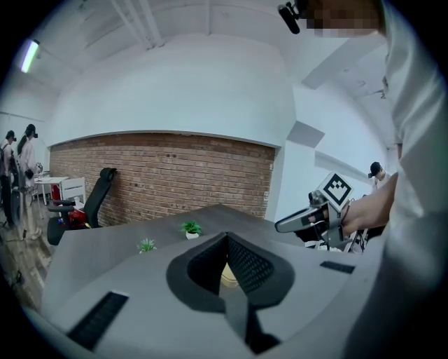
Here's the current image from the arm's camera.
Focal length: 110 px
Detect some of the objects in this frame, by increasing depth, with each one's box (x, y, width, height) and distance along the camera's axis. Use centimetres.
- green potted plant: [137, 238, 20, 15], 28.3 cm
- green potted plant: [181, 221, 21, 19], 45.5 cm

